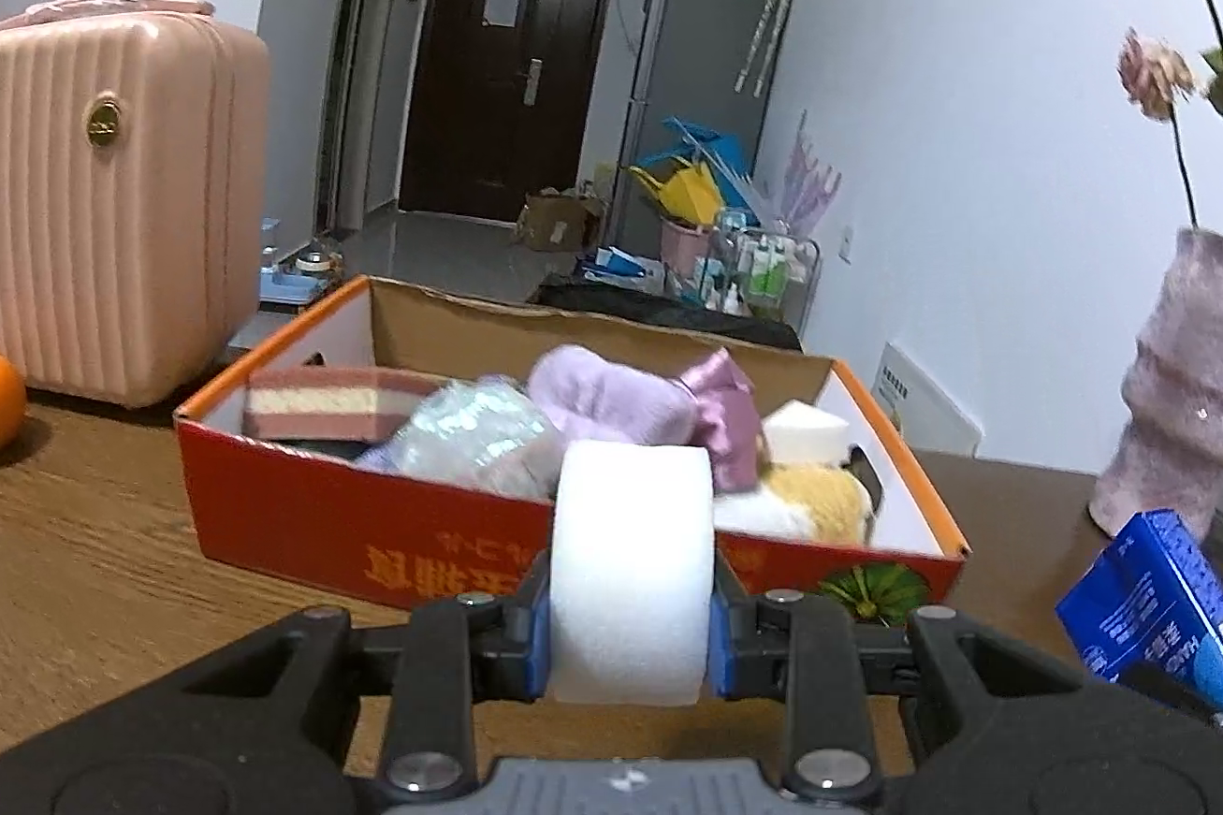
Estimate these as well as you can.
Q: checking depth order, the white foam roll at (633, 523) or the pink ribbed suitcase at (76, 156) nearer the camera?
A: white foam roll
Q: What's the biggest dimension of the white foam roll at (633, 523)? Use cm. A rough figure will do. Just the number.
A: 5
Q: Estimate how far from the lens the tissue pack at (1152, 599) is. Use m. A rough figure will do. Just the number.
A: 0.17
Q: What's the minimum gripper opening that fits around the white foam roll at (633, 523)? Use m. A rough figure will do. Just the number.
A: 0.03
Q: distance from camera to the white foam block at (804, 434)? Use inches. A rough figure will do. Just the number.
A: 13
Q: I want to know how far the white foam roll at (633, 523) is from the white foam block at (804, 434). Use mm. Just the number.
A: 220
